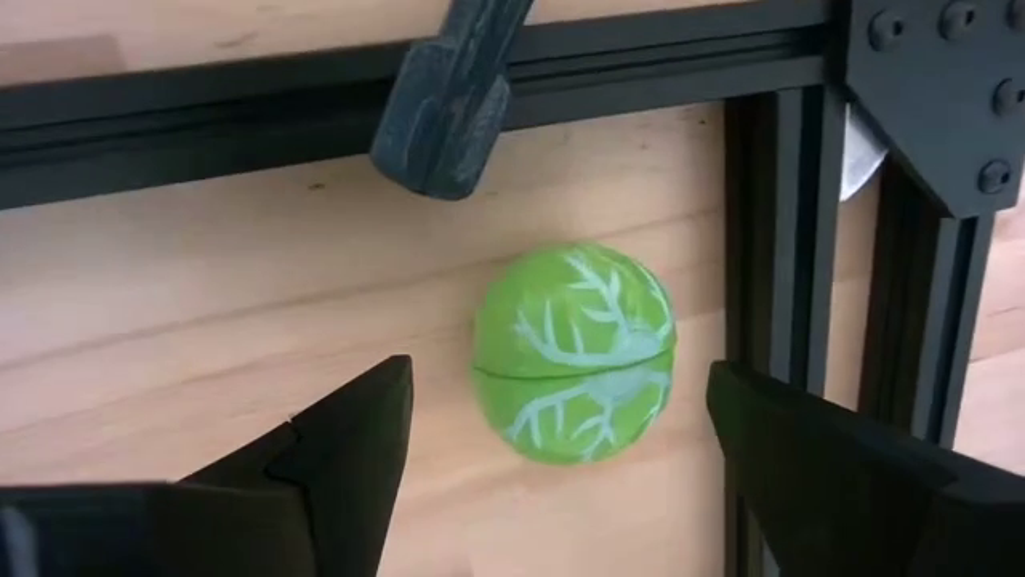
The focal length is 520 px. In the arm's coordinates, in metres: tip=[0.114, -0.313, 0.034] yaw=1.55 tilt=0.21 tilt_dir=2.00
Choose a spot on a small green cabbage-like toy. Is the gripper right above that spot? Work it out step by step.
Small green cabbage-like toy: at (572, 353)
Where the gripper would land: (558, 380)
Error right in the picture ≈ 0.003 m
Error up in the picture ≈ 0.006 m
Picture right, in the arm's axes = (cos(yaw), sin(yaw)) = (cos(1.55), sin(1.55)) = (0.021, 1.000)
Picture up, in the arm's axes = (-sin(yaw), cos(yaw)) = (-1.000, 0.021)
Move = error right × picture right + error up × picture up = 0.003 × (0.021, 1.000) + 0.006 × (-1.000, 0.021) = (-0.006, 0.003) m
Target = tip + move = (0.114, -0.313) + (-0.006, 0.003) = (0.108, -0.310) m
Length of the move = √((-0.006)² + 0.003²) = 0.007 m
Lined up (within 0.02 m)? 0.007 < 0.02, so yes
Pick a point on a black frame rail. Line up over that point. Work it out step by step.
Black frame rail: at (795, 241)
Where the gripper would land: (558, 380)
Error right in the picture ≈ 0.078 m
Error up in the picture ≈ 0.024 m
Picture right, in the arm's axes = (cos(yaw), sin(yaw)) = (cos(1.55), sin(1.55)) = (0.021, 1.000)
Picture up, in the arm's axes = (-sin(yaw), cos(yaw)) = (-1.000, 0.021)
Move = error right × picture right + error up × picture up = 0.078 × (0.021, 1.000) + 0.024 × (-1.000, 0.021) = (-0.022, 0.079) m
Target = tip + move = (0.114, -0.313) + (-0.022, 0.079) = (0.092, -0.234) m
Length of the move = √((-0.022)² + 0.079²) = 0.082 m
Already lined up (within 0.02 m)? 0.082 ≥ 0.02, so no
